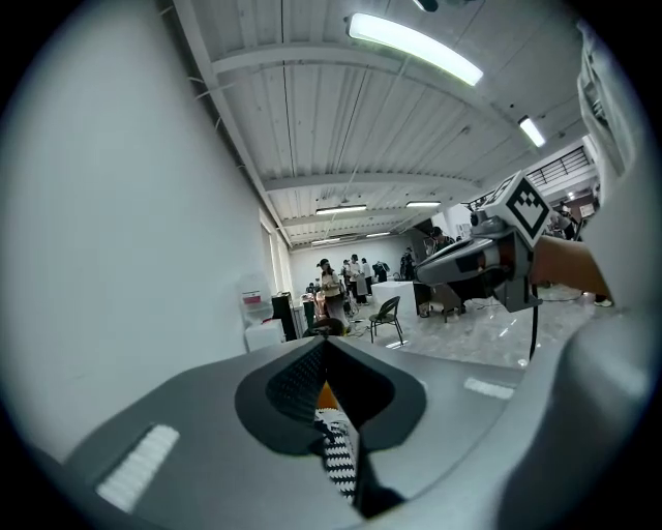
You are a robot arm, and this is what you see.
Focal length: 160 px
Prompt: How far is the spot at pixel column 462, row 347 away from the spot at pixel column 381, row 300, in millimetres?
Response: 2362 millimetres

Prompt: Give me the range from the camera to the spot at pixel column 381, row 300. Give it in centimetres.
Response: 382.1 centimetres

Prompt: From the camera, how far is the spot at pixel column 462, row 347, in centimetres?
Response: 149.2 centimetres

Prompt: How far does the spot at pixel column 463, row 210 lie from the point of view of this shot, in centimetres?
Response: 427.1 centimetres

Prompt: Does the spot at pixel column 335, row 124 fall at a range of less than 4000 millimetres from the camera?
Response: Yes

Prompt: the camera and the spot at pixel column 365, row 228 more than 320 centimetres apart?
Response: Yes

